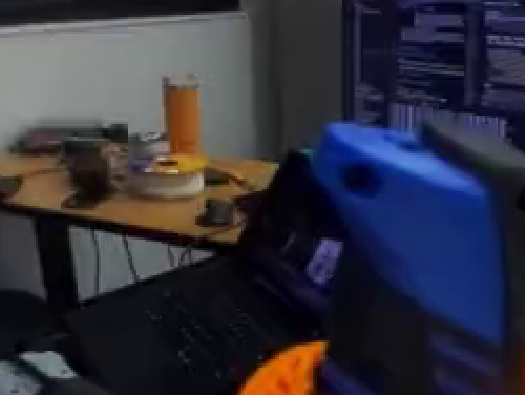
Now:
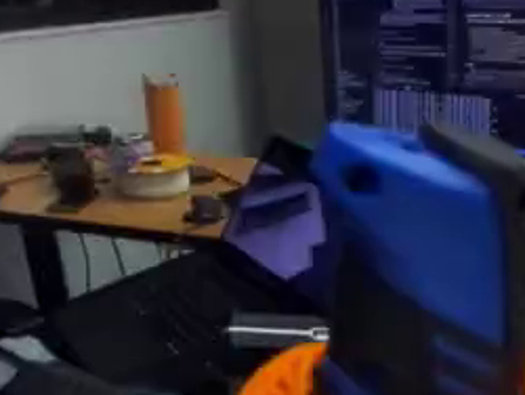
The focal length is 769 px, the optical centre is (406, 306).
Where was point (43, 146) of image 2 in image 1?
[59, 139]
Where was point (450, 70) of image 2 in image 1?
[468, 89]
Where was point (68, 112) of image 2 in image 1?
[86, 107]
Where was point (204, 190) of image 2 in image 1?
[218, 193]
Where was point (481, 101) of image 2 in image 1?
[497, 121]
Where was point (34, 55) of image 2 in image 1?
[56, 48]
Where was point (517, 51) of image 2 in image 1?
out of view
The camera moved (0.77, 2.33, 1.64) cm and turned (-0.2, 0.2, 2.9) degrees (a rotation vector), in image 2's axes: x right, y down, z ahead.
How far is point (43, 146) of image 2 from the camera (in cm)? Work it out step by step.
Same point in image 1: (59, 139)
Lens distortion: small
Without the rotation = (59, 139) rotated by (0.2, -0.2, -2.9) degrees = (47, 154)
Parallax in y = 154 - 146 = 8 px, too small to triangulate
Depth by eye ≈ 234.0 cm
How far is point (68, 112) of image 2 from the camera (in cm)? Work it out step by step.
Same point in image 1: (86, 107)
Lens distortion: small
Without the rotation = (86, 107) rotated by (0.2, -0.2, -2.9) degrees = (73, 120)
Parallax in y = 120 - 112 = 8 px, too small to triangulate
Depth by eye ≈ 269.5 cm
